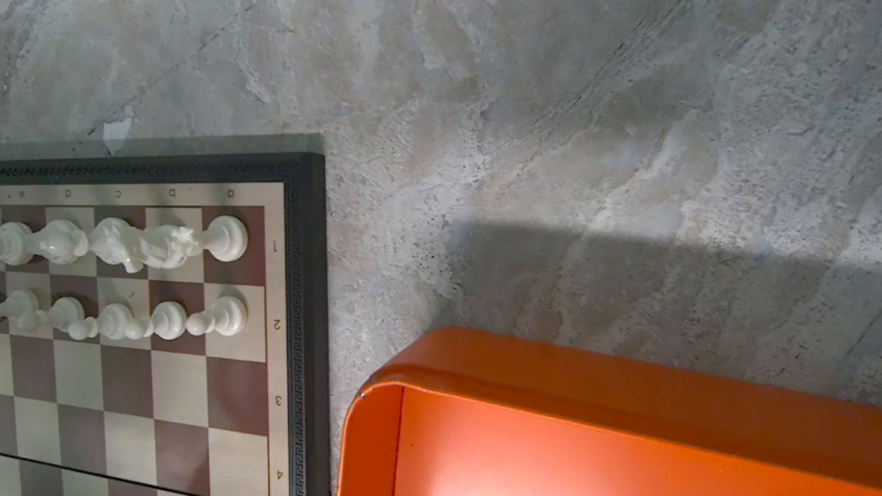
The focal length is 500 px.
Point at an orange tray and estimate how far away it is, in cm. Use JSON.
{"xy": [558, 456], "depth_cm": 19.3}
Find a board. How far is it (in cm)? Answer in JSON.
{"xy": [56, 441], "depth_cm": 25.6}
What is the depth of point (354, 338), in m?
0.219
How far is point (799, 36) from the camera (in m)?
0.162
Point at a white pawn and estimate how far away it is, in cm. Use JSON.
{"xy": [224, 316], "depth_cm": 20.8}
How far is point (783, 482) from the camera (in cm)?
17.1
